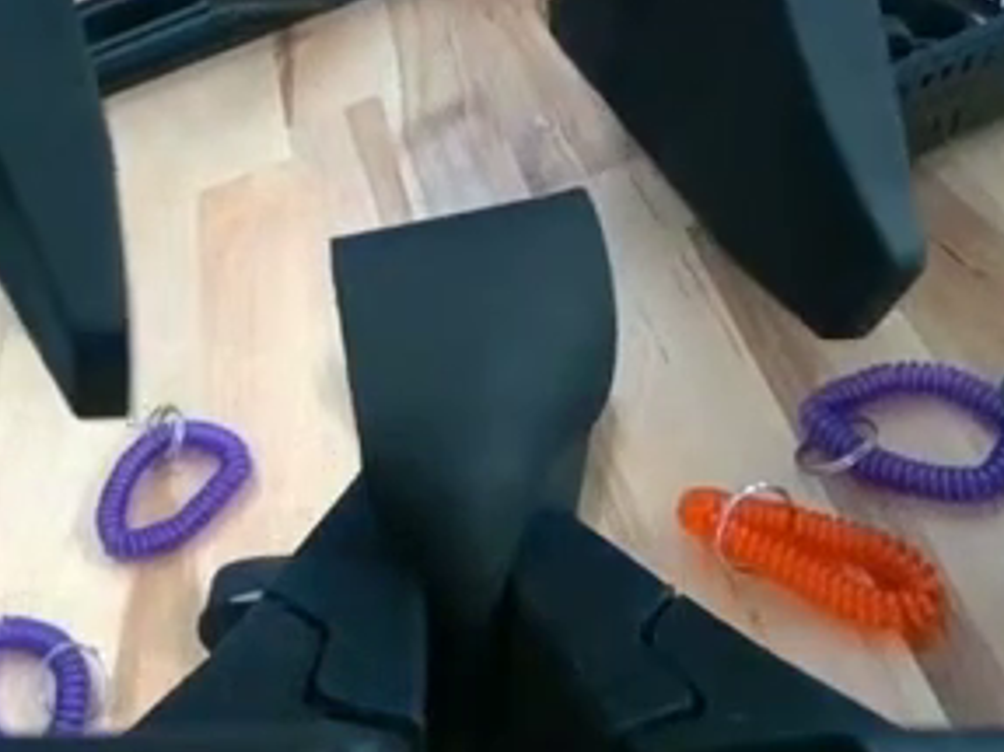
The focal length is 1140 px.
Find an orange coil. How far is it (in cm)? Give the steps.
Pixel: (813, 557)
Edges: (796, 599), (832, 516)
Span in the image = √((832 − 796)² + (599 − 516)²) = 90 px
Physical span ≈ 2.3 cm
Depth = focal length × physical span ÷ span in the image = 1140 × 2.3 ÷ 90 = 29.1 cm
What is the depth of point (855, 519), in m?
0.295
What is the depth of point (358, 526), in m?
0.086
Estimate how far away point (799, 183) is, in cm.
9.6
